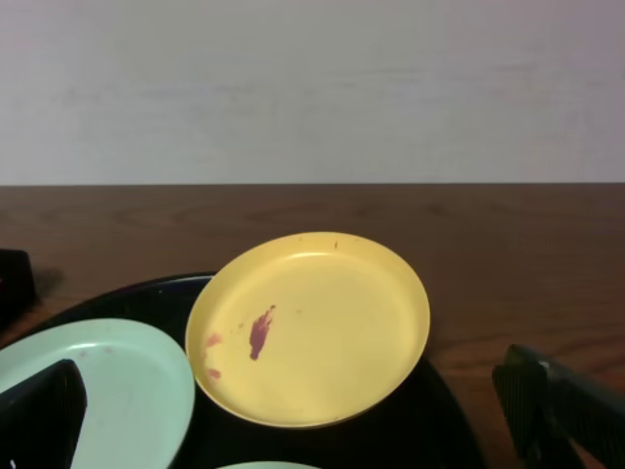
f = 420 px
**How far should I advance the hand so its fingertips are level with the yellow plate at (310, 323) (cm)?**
20.2cm.

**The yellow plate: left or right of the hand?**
Right.

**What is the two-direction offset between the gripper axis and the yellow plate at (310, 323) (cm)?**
Right: 2.4cm, down: 13.3cm.

